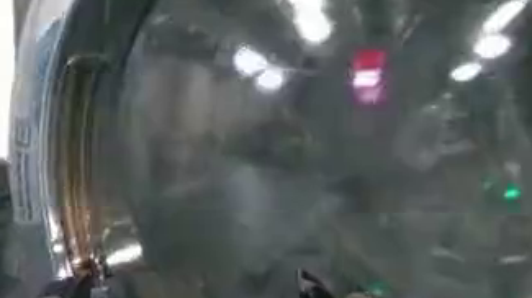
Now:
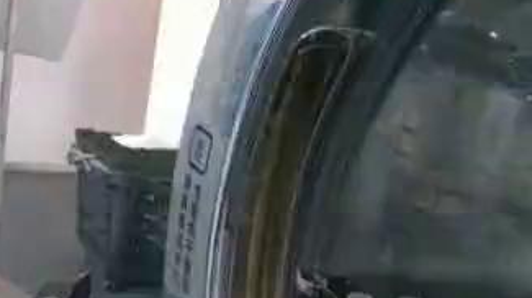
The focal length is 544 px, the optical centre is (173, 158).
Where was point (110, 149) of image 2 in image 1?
out of view
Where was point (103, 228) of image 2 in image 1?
out of view
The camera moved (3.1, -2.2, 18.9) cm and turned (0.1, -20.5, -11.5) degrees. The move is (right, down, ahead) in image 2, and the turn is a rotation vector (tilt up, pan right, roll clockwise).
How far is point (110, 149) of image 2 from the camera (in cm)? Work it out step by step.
In image 1: out of view, so can't triangulate
Depth by eye ≈ 146.4 cm
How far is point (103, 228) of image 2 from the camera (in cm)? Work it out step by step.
In image 1: out of view, so can't triangulate
Depth by eye ≈ 144.2 cm
